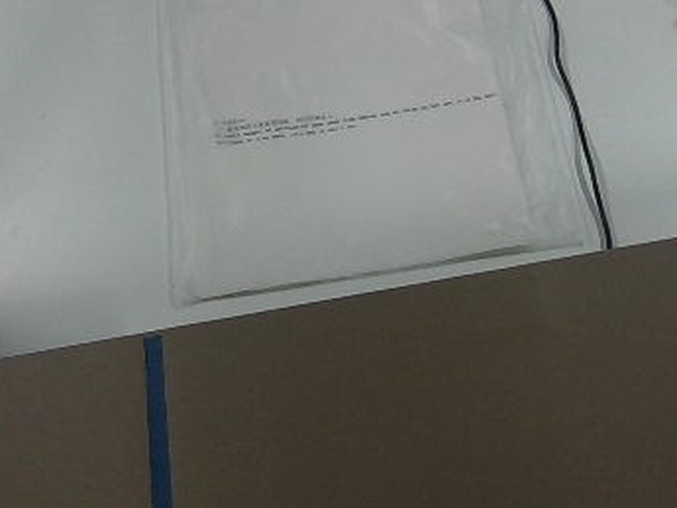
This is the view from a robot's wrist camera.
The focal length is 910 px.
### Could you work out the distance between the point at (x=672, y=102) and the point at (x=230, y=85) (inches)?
It comes to 12.5 inches.

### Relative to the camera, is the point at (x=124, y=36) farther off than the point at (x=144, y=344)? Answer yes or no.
Yes

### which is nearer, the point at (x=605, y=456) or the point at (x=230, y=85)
The point at (x=605, y=456).

